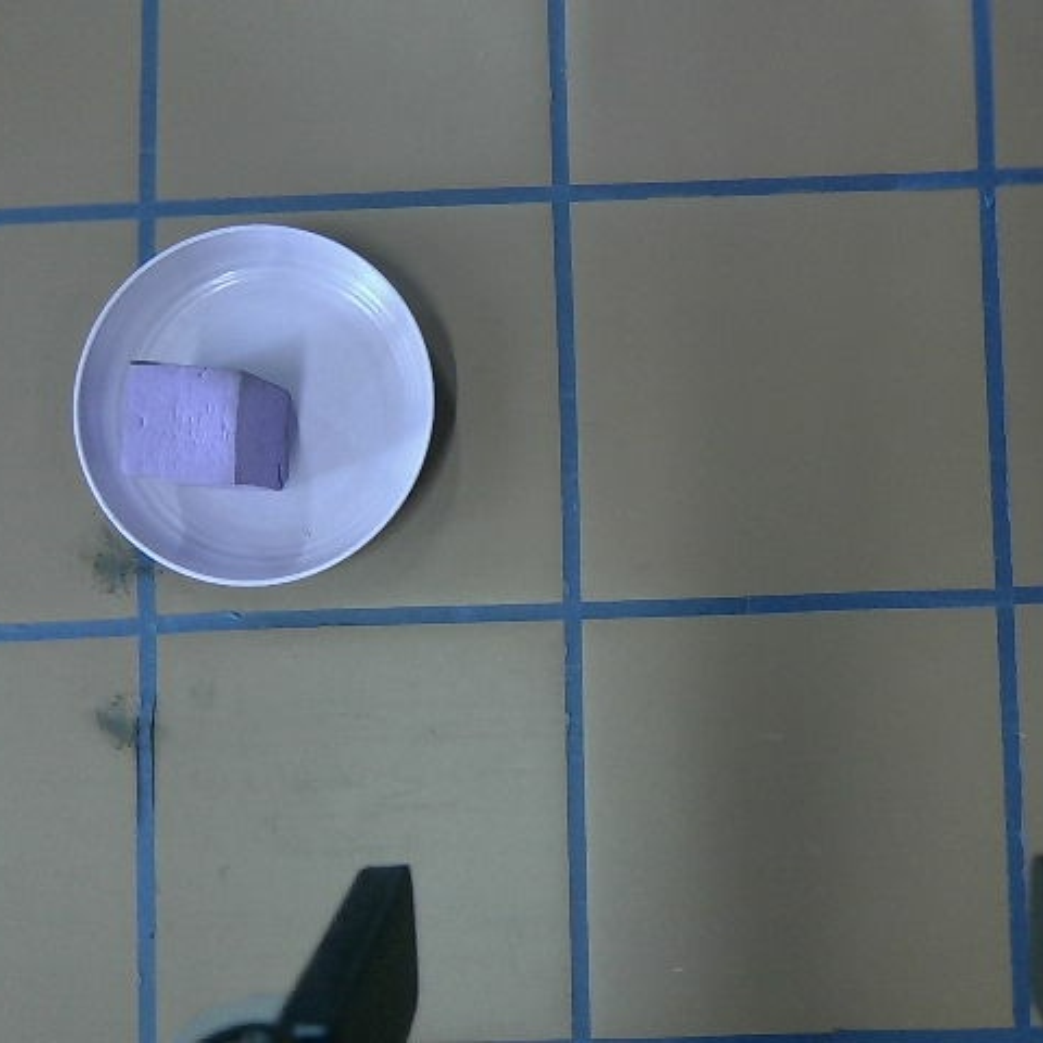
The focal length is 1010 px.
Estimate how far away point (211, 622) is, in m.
0.566
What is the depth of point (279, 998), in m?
0.552
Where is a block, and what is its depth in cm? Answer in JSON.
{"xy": [200, 424], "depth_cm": 50.5}
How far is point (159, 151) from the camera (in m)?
0.584
